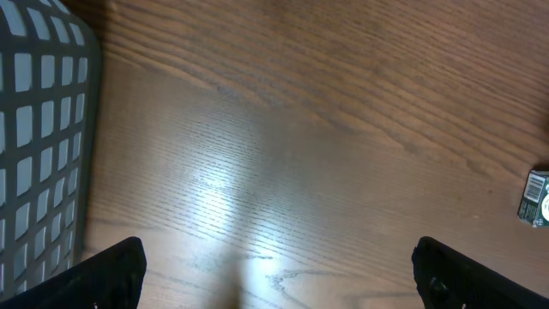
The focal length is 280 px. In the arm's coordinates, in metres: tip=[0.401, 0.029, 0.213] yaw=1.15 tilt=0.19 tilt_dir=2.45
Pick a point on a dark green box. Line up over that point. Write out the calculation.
Dark green box: at (534, 202)
Spot straight below the gripper: (265, 131)
Error right in the picture: about 0.324 m
Error up in the picture: about -0.084 m
Picture right, in the arm's axes = (cos(yaw), sin(yaw)) = (cos(1.15), sin(1.15)) = (0.408, 0.913)
Picture up, in the arm's axes = (-sin(yaw), cos(yaw)) = (-0.913, 0.408)
Move = error right * picture right + error up * picture up = 0.324 * (0.408, 0.913) + (-0.084) * (-0.913, 0.408) = (0.209, 0.262) m
Target = tip + move = (0.401, 0.029) + (0.209, 0.262) = (0.610, 0.291) m
Length of the move = sqrt(0.209^2 + 0.262^2) = 0.335 m
Already lined up (within 0.02 m)? 0.335 >= 0.02, so no
